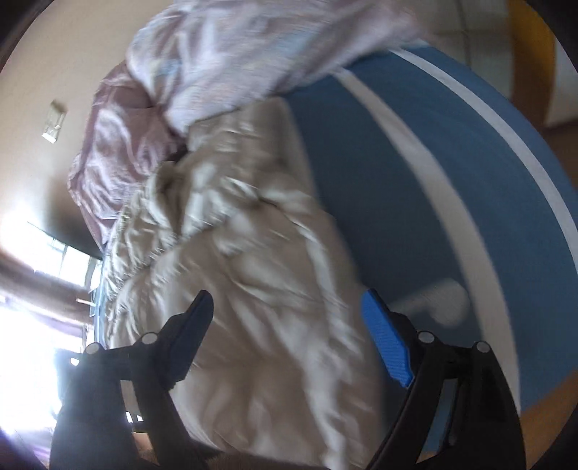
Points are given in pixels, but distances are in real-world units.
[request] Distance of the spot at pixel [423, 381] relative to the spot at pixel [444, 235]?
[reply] 15.3 cm
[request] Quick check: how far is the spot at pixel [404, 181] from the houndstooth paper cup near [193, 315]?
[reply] I'd need a view that shows the houndstooth paper cup, and this one doesn't.
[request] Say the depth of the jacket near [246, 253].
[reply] 20.1 cm
